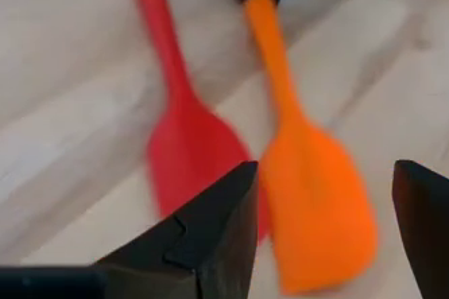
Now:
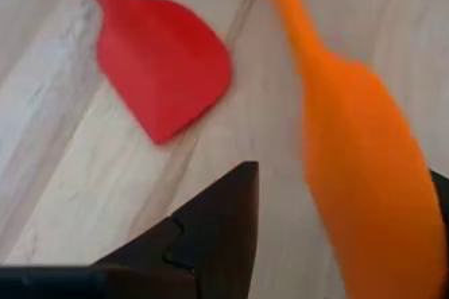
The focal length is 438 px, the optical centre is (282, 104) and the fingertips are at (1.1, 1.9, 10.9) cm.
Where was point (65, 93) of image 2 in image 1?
[98, 156]
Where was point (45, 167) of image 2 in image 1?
[45, 225]
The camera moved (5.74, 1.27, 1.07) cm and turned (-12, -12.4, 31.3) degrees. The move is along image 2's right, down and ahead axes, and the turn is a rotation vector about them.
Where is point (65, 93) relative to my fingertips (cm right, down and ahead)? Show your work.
In image 1: (98, 156)
Lens distortion: small
With the camera's turn undone = (98, 156) rotated by (12, 12.4, -31.3) degrees = (226, 125)
Parallax in x = 226 − 65 = 161 px
Pixels from centre = 226 − 282 = -56 px
Depth = (focal length × move right − pixels from centre × move ahead) / parallax = (438 × 5.74 − (-56) × 1.07) / 161 = (2514.12 − (-59.92)) / 161 = 2574.04 / 161 = 16.0 cm
Right of the camera = (x − centre x) × depth / focal length = (65 − 282) × 16.0 / 438 = -7.9 cm
Down from the camera = (y − centre y) × depth / focal length = (93 − 104) × 16.0 / 438 = -0.4 cm
From the fingertips = (right, down, depth) − fingertips = (-7.9, -0.4, 16.0) − (1.1, 1.9, 10.9) = (-9.0, -2.3, 5.1) cm
Between the fingers? no
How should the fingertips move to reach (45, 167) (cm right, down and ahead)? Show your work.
In image 1: (45, 225)
Lens distortion: small
With the camera's turn undone = (45, 225) rotated by (12, 12.4, -31.3) degrees = (222, 197)
Parallax in x = 222 − 45 = 177 px
Pixels from centre = 222 − 282 = -60 px
Depth = (focal length × move right − pixels from centre × move ahead) / parallax = (438 × 5.74 − (-60) × 1.07) / 177 = (2514.12 − (-64.2)) / 177 = 2578.32 / 177 = 14.6 cm
Right of the camera = (x − centre x) × depth / focal length = (45 − 282) × 14.6 / 438 = -7.9 cm
Down from the camera = (y − centre y) × depth / focal length = (167 − 104) × 14.6 / 438 = 2.1 cm
From the fingertips = (right, down, depth) − fingertips = (-7.9, 2.1, 14.6) − (1.1, 1.9, 10.9) = (-9.0, 0.2, 3.7) cm
Between the fingers? no
